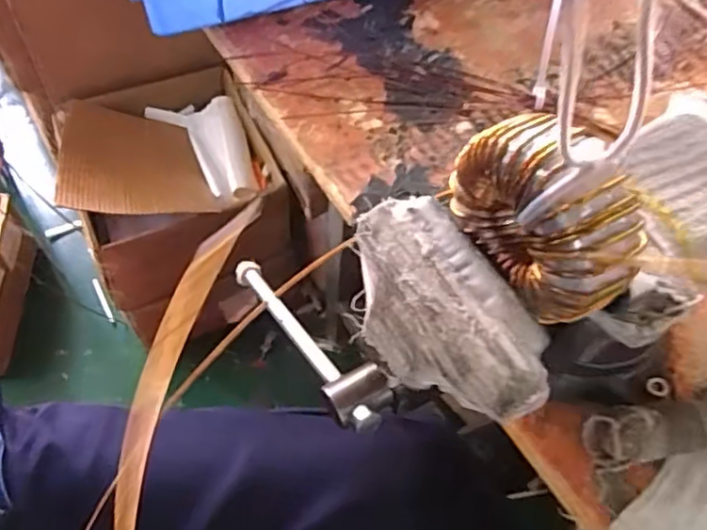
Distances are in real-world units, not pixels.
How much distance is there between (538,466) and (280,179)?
737mm

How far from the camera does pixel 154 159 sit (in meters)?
1.042

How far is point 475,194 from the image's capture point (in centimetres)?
27.1

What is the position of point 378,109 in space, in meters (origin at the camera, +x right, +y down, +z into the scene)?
(0.016, -0.114, 0.501)

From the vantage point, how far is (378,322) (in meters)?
0.290

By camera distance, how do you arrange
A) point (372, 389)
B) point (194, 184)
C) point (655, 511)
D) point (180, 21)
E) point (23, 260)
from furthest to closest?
point (23, 260)
point (194, 184)
point (180, 21)
point (655, 511)
point (372, 389)

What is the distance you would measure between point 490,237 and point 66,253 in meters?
1.215

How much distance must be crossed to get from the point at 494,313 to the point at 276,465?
0.863ft

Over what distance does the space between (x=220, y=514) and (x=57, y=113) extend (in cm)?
84.7

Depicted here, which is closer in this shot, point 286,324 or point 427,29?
point 286,324

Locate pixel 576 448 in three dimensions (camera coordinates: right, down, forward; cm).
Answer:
(11.9, 10.1, 36.7)

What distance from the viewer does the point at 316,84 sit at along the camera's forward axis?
51.2 centimetres

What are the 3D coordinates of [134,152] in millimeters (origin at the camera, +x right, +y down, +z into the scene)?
(-361, -183, 1038)

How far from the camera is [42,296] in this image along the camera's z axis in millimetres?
1253

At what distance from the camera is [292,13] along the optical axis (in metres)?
0.552

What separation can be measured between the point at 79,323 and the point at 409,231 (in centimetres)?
108.4

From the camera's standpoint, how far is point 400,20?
1.822ft

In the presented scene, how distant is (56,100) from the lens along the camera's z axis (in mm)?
1060

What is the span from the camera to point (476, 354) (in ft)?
0.859

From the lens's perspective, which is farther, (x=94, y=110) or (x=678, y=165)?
(x=94, y=110)

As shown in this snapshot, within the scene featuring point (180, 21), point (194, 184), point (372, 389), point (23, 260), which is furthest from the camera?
point (23, 260)

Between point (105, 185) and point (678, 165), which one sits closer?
point (678, 165)

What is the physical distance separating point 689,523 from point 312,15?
0.445 meters
